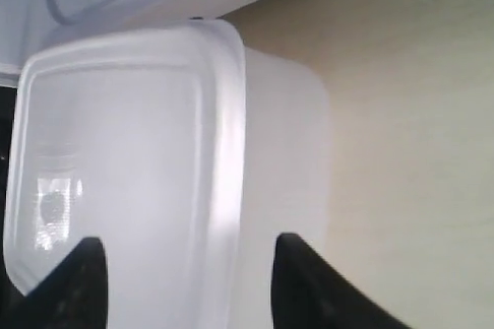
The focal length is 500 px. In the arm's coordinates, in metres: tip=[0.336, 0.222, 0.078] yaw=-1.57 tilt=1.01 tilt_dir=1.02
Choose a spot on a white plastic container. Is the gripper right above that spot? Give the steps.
White plastic container: pixel (120, 199)
Spot straight below the gripper: (389, 249)
Offset right in the picture ~ -0.073 m
Offset up in the picture ~ 0.015 m
Picture right, in the arm's axes = (cos(yaw), sin(yaw)) = (cos(-1.57), sin(-1.57)) = (0.001, -1.000)
Picture up, in the arm's axes = (-sin(yaw), cos(yaw)) = (1.000, 0.001)
Move = offset right * picture right + offset up * picture up = -0.073 * (0.001, -1.000) + 0.015 * (1.000, 0.001) = (0.015, 0.073) m
Goal = tip + move = (0.336, 0.222) + (0.015, 0.073) = (0.351, 0.295) m
Distance to move = sqrt(0.015**2 + 0.073**2) = 0.075 m
Lined up (within 0.02 m)? 0.075 >= 0.02, so no
